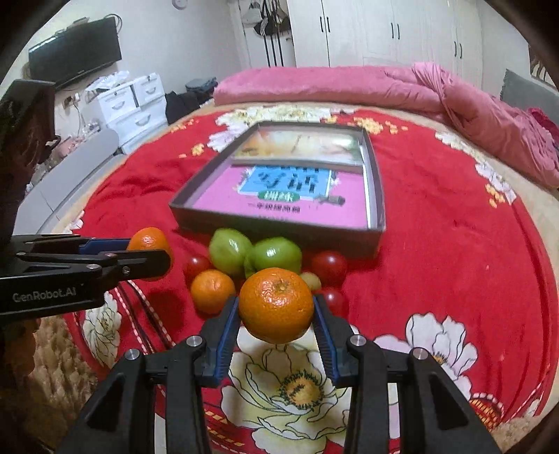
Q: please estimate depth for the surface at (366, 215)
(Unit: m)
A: Its depth is about 0.223 metres.
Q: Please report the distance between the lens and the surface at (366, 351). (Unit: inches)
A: 2.7 inches.
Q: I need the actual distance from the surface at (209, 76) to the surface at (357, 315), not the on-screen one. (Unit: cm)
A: I'd say 297.4 centimetres.
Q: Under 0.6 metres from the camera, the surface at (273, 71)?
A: No.
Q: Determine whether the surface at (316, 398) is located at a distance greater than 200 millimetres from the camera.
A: No.
